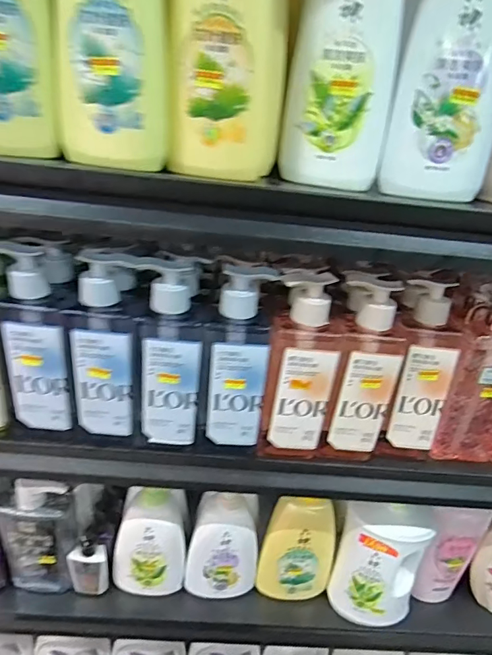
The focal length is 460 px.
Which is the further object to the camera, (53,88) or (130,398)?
(130,398)

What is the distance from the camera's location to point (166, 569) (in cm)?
69.6

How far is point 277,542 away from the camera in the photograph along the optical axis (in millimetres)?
692

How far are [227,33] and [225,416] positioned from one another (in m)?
0.36

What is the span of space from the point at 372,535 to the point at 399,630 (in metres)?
0.23

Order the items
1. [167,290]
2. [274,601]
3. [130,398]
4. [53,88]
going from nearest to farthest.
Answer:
[53,88] → [167,290] → [130,398] → [274,601]

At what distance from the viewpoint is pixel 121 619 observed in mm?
737

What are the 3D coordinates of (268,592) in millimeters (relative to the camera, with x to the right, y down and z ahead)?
(36, 421, 732)

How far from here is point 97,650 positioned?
85.0cm

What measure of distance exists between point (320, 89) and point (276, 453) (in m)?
0.38

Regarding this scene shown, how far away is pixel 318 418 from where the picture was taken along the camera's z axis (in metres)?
0.51

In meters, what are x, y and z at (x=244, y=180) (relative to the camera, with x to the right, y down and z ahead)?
(-0.001, -0.130, 0.409)

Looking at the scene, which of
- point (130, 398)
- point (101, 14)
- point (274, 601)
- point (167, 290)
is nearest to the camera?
point (101, 14)

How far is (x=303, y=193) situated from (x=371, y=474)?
350mm

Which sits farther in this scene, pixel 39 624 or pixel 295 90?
pixel 39 624

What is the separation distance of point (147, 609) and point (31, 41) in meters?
0.77

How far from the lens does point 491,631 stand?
0.77m

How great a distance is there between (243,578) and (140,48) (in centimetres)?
71.2

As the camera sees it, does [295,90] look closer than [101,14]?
No

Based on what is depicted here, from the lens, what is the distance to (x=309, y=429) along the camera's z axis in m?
0.51

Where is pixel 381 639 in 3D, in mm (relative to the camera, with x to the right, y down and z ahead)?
(223, 515, 759)

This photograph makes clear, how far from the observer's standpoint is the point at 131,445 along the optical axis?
0.53 m

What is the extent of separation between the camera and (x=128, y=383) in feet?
1.60
